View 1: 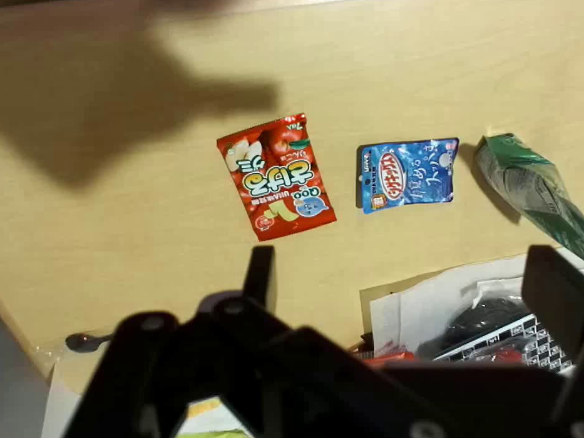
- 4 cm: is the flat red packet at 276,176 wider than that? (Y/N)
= Y
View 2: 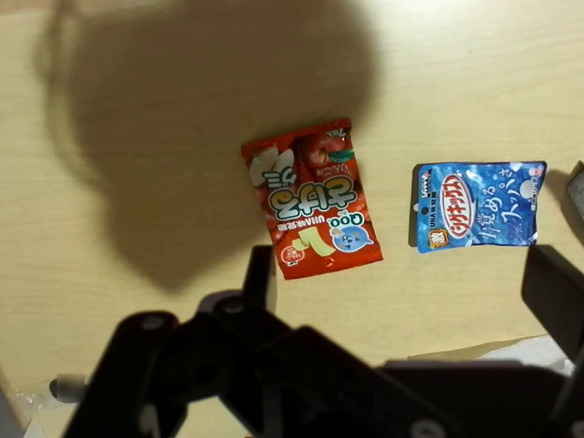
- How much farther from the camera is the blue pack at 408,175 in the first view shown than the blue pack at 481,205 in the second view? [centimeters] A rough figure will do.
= 12
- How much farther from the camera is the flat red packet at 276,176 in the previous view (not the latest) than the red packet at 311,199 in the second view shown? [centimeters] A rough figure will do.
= 11
